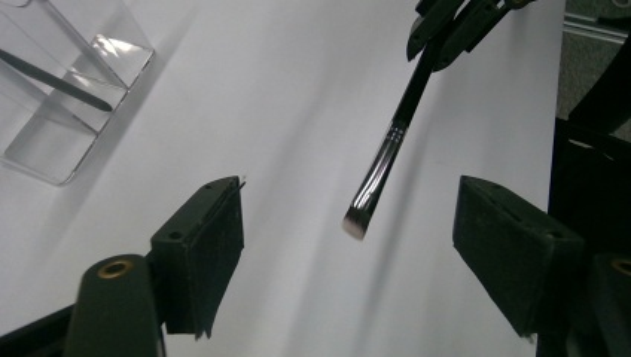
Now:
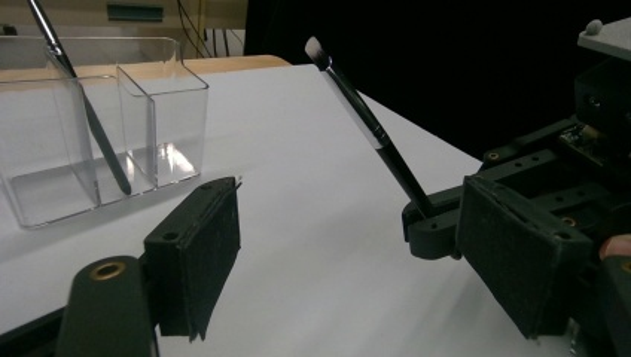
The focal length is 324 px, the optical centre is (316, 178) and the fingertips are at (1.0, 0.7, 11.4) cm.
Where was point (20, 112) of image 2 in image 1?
out of view
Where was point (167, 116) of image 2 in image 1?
[71, 5]
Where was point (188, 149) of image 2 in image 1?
[120, 31]
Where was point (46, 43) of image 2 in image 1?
out of view
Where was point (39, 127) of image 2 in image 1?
out of view
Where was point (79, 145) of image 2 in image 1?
[21, 90]
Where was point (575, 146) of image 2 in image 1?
out of view
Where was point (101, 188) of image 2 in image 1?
[84, 118]
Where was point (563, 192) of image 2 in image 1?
out of view
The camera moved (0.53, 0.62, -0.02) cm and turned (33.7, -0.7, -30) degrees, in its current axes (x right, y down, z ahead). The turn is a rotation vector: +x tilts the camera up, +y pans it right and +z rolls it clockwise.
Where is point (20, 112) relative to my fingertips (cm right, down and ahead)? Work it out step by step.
Match in image 1: out of view, so can't triangulate
Estimated depth ~ 16.7 cm
Right of the camera = (x - centre x) * depth / focal length = (20 - 316) * 16.7 / 324 = -15.3 cm
Down from the camera = (y - centre y) * depth / focal length = (112 - 178) * 16.7 / 324 = -3.4 cm
From the fingertips = (right, down, depth) - fingertips = (-15.3, -3.4, 16.7) - (1.0, 0.7, 11.4) = (-16.3, -4.1, 5.3) cm
Is that point where the fingertips would close? no
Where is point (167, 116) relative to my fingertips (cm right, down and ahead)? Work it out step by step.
Match in image 1: (71, 5)
Lens distortion: small, but there's too little parallax to triangulate reliably
Estimated depth ~ 23.0 cm
Right of the camera = (x - centre x) * depth / focal length = (167 - 316) * 23.0 / 324 = -10.6 cm
Down from the camera = (y - centre y) * depth / focal length = (116 - 178) * 23.0 / 324 = -4.4 cm
From the fingertips = (right, down, depth) - fingertips = (-10.6, -4.4, 23.0) - (1.0, 0.7, 11.4) = (-11.6, -5.1, 11.6) cm
Is that point where the fingertips would close? no
